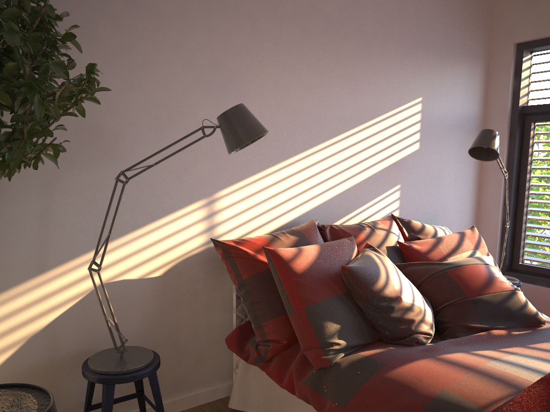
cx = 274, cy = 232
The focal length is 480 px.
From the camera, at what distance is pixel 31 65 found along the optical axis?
53.9 inches

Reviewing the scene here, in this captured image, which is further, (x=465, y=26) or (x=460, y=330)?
(x=465, y=26)

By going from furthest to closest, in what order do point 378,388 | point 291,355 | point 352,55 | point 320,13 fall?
point 352,55, point 320,13, point 291,355, point 378,388

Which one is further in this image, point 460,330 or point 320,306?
point 460,330

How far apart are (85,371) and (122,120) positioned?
45.5 inches

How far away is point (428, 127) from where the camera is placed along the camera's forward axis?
3.62 m

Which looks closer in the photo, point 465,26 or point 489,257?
point 489,257

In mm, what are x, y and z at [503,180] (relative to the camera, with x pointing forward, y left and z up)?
(3987, -1916, 433)

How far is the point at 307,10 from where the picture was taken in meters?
2.82

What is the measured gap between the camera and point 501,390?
5.76 feet

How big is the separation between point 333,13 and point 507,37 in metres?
1.79

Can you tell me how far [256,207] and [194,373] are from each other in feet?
3.30

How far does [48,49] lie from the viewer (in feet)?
5.40

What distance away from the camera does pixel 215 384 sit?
276 centimetres

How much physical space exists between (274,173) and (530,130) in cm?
240

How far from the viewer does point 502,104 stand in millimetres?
3935

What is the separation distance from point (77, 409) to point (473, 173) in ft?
11.3

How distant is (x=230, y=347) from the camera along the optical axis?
2.50 meters

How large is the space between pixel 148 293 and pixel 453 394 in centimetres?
151

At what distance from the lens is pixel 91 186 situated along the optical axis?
2219 millimetres

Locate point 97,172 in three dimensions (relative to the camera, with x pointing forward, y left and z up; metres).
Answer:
(2.23, 0.83, 0.28)

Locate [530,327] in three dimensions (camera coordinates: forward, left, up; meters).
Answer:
(2.55, -1.37, -0.51)

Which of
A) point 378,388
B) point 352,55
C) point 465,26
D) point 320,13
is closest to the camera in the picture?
point 378,388
